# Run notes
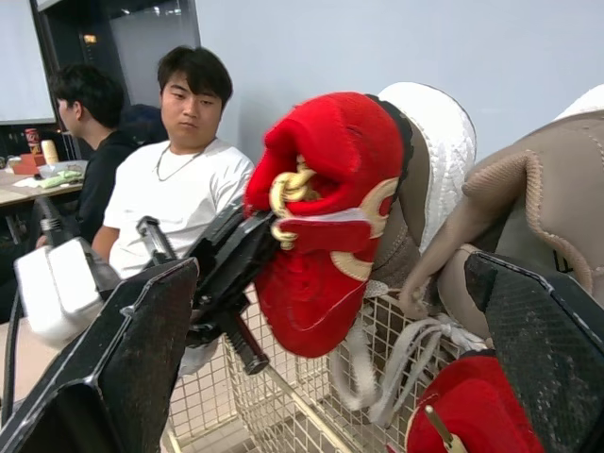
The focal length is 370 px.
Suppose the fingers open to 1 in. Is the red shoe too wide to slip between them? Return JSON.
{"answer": true}
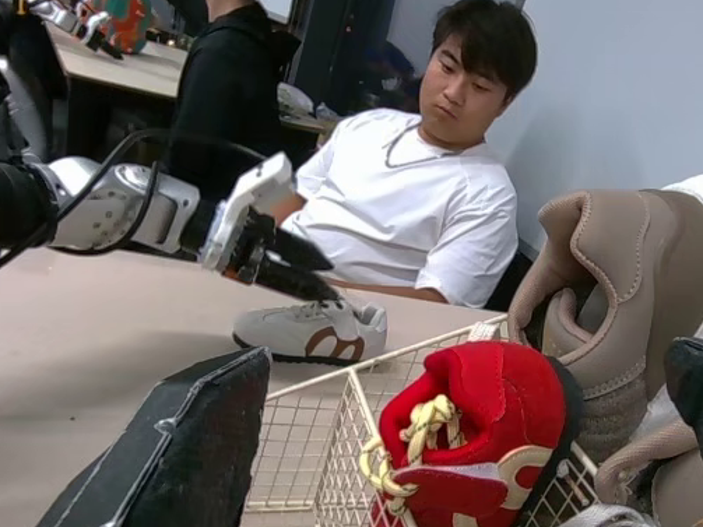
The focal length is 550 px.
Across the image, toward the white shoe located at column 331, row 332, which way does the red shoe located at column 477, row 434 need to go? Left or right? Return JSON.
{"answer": "left"}
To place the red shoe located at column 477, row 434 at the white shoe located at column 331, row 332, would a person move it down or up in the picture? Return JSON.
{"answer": "up"}
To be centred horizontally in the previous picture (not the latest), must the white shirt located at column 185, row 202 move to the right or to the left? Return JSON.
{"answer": "right"}
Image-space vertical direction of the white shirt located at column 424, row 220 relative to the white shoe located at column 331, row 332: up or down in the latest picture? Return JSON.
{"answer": "up"}
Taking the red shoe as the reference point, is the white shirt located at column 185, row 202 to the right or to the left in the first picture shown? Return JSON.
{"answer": "left"}
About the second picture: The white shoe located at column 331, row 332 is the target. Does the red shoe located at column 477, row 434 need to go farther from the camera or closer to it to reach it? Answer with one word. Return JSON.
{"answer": "farther"}
